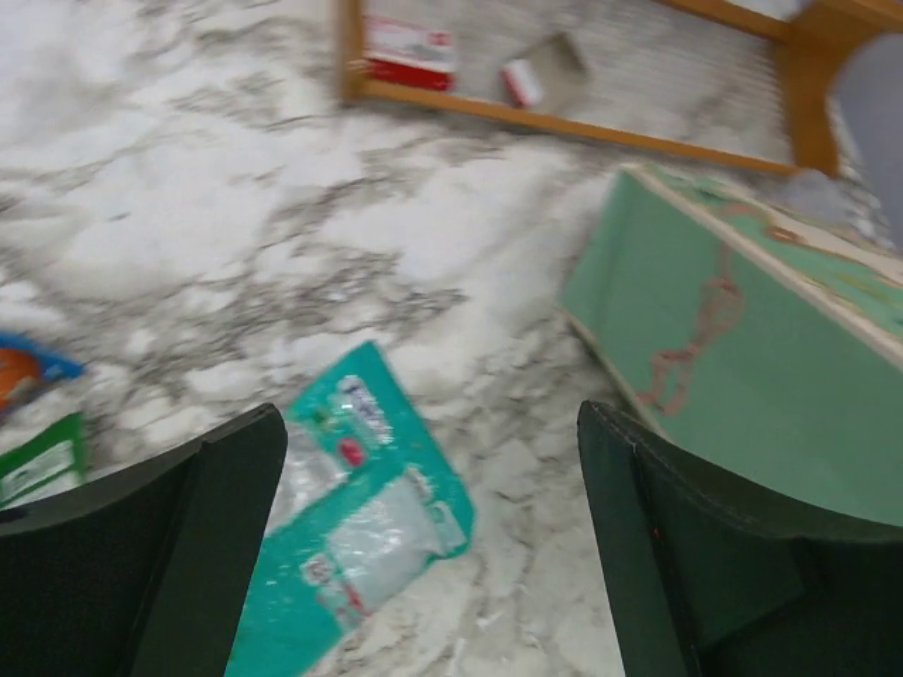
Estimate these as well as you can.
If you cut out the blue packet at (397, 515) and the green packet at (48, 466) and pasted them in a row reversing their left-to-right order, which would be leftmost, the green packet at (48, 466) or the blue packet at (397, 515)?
the blue packet
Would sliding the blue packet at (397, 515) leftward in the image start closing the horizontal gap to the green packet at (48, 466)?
yes
